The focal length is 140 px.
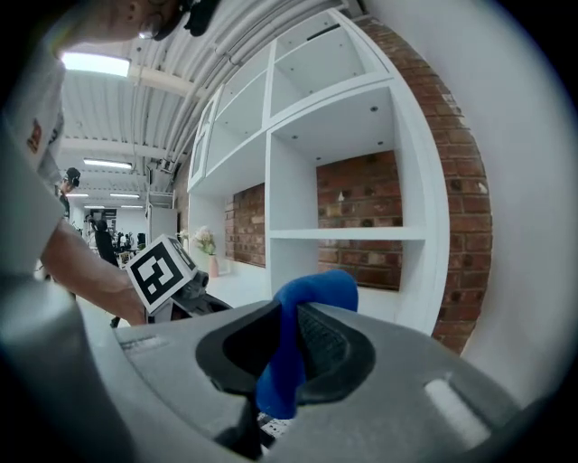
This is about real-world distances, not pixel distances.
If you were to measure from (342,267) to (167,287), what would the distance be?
511mm

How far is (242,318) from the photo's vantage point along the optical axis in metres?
0.070

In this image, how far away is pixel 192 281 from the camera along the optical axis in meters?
0.162

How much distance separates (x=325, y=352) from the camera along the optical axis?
64 mm

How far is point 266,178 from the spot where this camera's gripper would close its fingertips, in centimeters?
24.8

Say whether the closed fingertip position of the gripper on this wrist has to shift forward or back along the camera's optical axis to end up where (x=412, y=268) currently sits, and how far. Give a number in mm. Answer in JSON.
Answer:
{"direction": "forward", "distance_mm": 82}

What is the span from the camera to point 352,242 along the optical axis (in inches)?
18.55

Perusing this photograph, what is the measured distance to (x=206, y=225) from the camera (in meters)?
0.792

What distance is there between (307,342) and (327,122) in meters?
0.357

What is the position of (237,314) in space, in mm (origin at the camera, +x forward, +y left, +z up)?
(76, 34, -53)

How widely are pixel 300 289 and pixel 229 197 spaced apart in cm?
106.3

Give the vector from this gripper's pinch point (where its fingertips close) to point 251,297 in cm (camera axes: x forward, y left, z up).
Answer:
(38.0, 14.2, -20.5)

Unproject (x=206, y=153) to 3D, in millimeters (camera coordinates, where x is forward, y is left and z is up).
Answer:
(534, 395, 367)

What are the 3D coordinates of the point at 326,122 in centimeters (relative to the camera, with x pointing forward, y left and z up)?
(24.1, -7.7, 23.1)

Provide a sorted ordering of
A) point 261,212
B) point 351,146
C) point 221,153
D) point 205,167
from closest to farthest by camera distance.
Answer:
point 351,146, point 205,167, point 221,153, point 261,212

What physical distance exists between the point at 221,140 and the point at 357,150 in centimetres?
64.0

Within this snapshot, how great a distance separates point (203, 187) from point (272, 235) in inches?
25.00

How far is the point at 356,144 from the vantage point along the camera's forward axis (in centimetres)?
31.0

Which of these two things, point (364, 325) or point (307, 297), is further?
point (307, 297)

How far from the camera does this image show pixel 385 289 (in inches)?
15.45

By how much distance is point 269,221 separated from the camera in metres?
0.278

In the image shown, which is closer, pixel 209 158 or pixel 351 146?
pixel 351 146

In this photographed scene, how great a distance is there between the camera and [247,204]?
2.834 feet

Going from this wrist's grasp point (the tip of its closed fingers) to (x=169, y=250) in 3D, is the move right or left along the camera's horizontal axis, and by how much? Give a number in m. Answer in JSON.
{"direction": "left", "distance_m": 0.130}

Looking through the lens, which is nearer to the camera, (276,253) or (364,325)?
(364,325)

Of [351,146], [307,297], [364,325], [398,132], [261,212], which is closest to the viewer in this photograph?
[364,325]

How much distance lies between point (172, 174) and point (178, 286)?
4.244m
